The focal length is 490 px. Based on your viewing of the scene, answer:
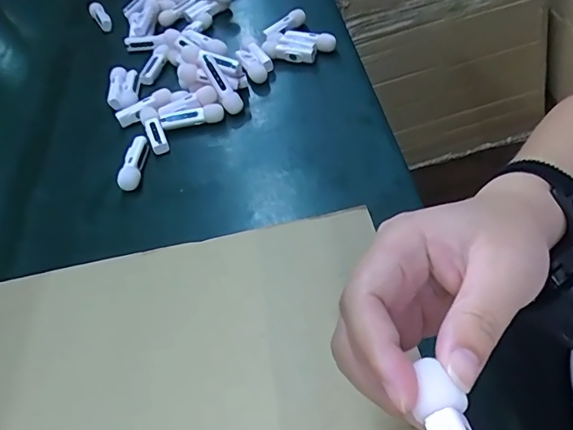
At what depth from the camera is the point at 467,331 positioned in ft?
0.582

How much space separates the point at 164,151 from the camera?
1.611 feet

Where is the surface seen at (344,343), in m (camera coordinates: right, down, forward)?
(0.025, 0.054, 0.205)

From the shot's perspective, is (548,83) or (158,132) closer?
(158,132)

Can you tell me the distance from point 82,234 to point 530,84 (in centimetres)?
67.8

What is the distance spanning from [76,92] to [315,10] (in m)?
0.321

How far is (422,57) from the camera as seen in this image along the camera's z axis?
69.4cm

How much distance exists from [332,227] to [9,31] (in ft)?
3.748

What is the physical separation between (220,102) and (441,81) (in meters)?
0.376

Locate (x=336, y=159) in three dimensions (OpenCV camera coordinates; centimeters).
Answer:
(4.7, -5.2, 45.6)

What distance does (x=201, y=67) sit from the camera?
1.705ft

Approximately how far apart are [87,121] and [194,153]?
0.460 feet

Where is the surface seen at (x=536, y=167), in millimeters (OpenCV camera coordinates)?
(142, -27, 272)

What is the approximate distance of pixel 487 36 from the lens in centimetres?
69.4

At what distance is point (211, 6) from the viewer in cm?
65.2

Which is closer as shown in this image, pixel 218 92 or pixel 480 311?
pixel 480 311

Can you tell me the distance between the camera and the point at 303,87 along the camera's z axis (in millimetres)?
549

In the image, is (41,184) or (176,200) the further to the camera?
(41,184)

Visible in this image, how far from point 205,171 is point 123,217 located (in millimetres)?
90

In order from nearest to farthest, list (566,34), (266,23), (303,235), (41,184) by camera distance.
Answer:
(303,235) < (41,184) < (266,23) < (566,34)

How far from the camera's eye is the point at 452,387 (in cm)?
16.6

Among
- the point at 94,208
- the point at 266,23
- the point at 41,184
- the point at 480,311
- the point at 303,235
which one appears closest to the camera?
the point at 480,311

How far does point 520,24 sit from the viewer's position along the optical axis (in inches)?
27.17
